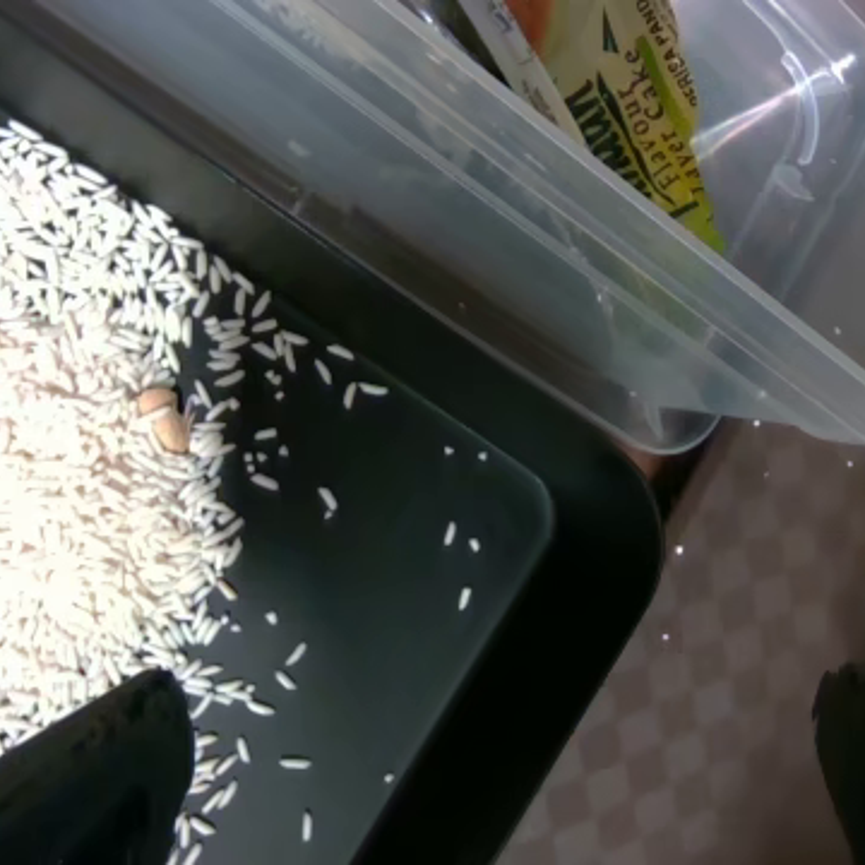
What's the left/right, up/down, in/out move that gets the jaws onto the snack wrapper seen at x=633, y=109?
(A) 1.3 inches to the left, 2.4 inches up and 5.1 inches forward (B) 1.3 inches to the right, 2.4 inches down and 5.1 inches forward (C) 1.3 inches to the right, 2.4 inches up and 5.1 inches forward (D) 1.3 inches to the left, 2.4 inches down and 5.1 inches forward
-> (C) 1.3 inches to the right, 2.4 inches up and 5.1 inches forward
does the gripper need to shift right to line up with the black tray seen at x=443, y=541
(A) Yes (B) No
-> (B) No
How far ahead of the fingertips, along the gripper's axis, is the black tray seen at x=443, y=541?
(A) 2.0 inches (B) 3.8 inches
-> (B) 3.8 inches
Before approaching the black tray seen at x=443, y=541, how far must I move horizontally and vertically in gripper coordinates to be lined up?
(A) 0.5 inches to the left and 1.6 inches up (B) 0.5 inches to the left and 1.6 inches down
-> (B) 0.5 inches to the left and 1.6 inches down
